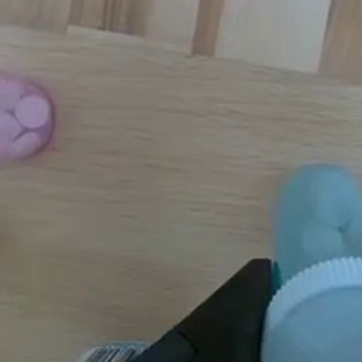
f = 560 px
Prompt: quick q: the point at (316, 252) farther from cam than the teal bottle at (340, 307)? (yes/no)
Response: yes

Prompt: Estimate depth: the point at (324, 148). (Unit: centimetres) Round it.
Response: 14 centimeters

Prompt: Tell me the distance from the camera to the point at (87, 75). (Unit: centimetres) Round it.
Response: 16 centimeters

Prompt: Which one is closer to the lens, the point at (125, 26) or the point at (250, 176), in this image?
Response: the point at (250, 176)

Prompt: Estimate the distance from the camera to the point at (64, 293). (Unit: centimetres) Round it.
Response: 16 centimeters

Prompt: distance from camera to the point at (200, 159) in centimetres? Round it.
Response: 15 centimeters

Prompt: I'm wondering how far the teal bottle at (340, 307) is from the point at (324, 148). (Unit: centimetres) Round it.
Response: 7 centimeters

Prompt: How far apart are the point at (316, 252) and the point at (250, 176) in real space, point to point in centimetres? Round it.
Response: 5 centimeters

